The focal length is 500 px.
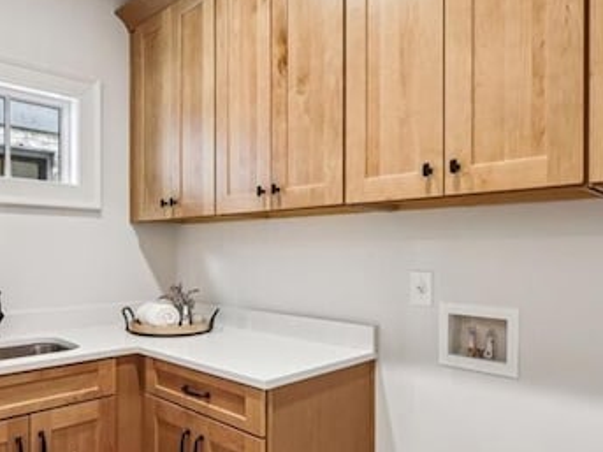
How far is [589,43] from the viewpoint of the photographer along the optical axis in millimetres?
1237

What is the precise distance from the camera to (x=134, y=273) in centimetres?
262

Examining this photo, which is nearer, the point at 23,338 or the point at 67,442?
the point at 67,442

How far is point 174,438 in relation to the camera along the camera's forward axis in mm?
1812

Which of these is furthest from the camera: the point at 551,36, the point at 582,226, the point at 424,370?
the point at 424,370

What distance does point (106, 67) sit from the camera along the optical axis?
2527 mm

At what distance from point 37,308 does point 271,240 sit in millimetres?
1137

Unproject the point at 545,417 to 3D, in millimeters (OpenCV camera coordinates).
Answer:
(718, 575, 1554)

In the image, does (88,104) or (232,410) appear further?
(88,104)

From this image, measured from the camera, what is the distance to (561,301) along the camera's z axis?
1.54 meters

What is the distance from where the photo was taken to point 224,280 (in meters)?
2.54

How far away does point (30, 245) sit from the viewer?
7.26 feet

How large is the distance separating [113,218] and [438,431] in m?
1.81

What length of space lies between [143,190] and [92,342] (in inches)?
32.2

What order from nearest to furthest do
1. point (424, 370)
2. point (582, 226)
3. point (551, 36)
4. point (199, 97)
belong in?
point (551, 36), point (582, 226), point (424, 370), point (199, 97)

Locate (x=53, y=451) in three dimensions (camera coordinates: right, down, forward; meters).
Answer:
(-0.90, 0.82, 1.71)

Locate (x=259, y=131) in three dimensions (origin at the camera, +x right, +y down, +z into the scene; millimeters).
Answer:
(-169, -357, 1937)

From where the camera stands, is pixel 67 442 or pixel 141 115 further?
pixel 141 115

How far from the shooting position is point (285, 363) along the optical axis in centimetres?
170

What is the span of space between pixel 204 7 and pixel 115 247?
1.23 m

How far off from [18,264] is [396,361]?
5.53 ft

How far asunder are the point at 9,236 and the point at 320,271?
1.40m

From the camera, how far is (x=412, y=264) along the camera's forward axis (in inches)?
73.3
